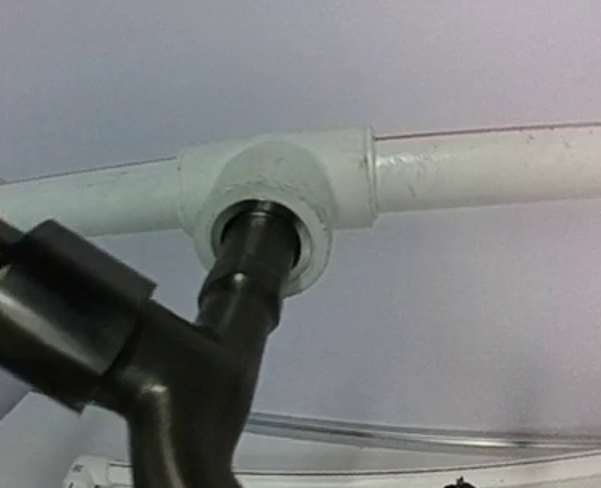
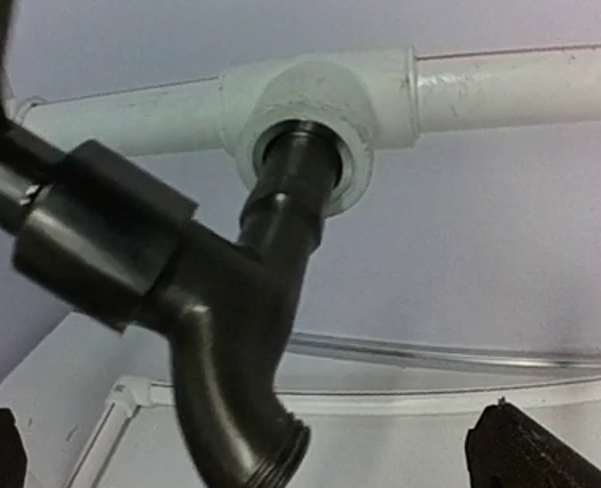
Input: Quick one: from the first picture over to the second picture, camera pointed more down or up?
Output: down
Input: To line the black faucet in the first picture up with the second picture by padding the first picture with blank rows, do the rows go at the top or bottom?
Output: bottom
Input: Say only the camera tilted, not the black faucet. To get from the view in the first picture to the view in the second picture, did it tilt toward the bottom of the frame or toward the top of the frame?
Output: toward the bottom of the frame
